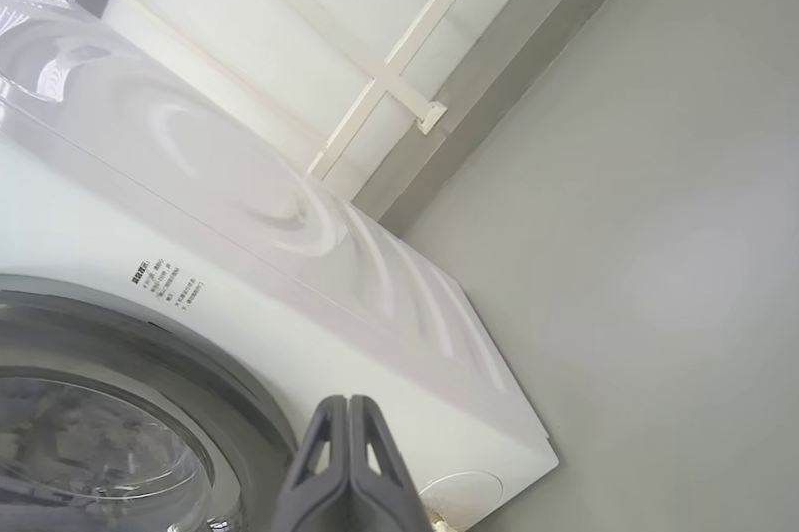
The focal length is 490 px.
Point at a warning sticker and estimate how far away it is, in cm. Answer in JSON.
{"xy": [159, 277], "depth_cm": 35.4}
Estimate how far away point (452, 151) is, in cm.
104.6
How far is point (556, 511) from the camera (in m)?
0.523
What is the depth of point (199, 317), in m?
0.376
